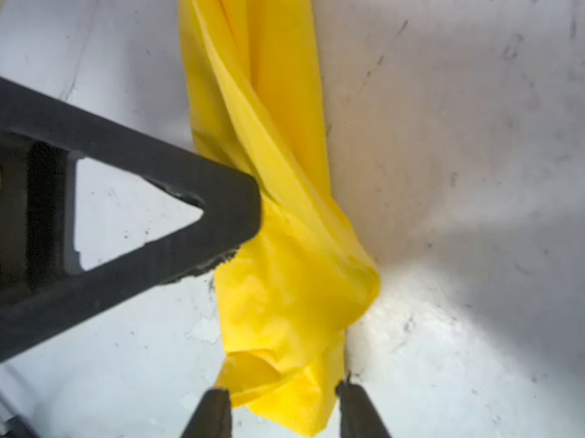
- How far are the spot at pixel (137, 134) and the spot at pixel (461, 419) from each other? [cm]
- 11.1 cm
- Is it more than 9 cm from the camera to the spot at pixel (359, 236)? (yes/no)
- yes
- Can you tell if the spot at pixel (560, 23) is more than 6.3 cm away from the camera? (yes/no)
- yes
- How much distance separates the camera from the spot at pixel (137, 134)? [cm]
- 10.1 cm
